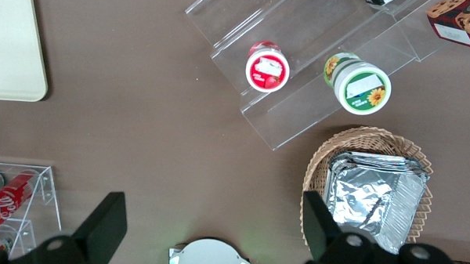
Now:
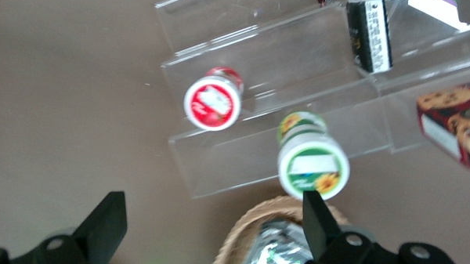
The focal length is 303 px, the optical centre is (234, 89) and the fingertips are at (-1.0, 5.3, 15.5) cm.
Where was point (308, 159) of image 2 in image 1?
[357, 83]
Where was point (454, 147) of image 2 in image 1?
[466, 38]
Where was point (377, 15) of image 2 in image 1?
out of view
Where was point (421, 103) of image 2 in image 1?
[430, 14]
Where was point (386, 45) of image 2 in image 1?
out of view
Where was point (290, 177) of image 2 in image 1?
[348, 101]
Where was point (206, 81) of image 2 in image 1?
[257, 54]
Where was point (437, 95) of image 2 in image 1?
[442, 4]
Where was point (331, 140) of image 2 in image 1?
[369, 64]
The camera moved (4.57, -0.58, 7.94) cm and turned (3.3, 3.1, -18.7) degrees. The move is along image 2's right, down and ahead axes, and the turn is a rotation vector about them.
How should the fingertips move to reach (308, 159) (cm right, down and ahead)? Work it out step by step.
In image 1: (357, 83)
Lens distortion: small
With the camera's turn undone = (357, 83) rotated by (-3.3, -3.1, 18.7) degrees = (332, 137)
Disparity in x = 332 − 308 = 24 px
Pixels from centre = 332 − 234 = 98 px
Depth = (focal length × move right − pixels from centre × move ahead) ÷ disparity = (303 × 4.57 − 98 × 7.94) ÷ 24 = (1384.71 − 778.12) ÷ 24 = 606.59 ÷ 24 = 25.3 cm
Right of the camera = (x − centre x) × depth ÷ focal length = (308 − 234) × 25.3 ÷ 303 = 6.2 cm
Down from the camera = (y − centre y) × depth ÷ focal length = (159 − 89) × 25.3 ÷ 303 = 5.8 cm
From the fingertips = (right, down, depth) − fingertips = (6.2, 5.8, 25.3) − (-1.0, 5.3, 15.5) = (7.2, 0.5, 9.8) cm
Between the fingers? no
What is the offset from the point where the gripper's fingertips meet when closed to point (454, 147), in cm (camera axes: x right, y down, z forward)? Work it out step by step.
In image 1: (466, 38)
Lens distortion: small
With the camera's turn undone = (466, 38) rotated by (-3.3, -3.1, 18.7) degrees = (442, 128)
Disparity in y = 128 − 147 = -19 px
Pixels from centre = 128 − 89 = 39 px
Depth = (focal length × move down − pixels from centre × move ahead) ÷ disparity = (303 × (-0.58) − 39 × 7.94) ÷ (-19) = (-175.74 − 309.66) ÷ (-19) = -485.4 ÷ (-19) = 25.5 cm
Right of the camera ≈ 18.7 cm
Down from the camera ≈ 5.0 cm
From the fingertips = (right, down, depth) − fingertips = (18.7, 5.0, 25.5) − (-1.0, 5.3, 15.5) = (19.7, -0.3, 10.0) cm
Between the fingers? no
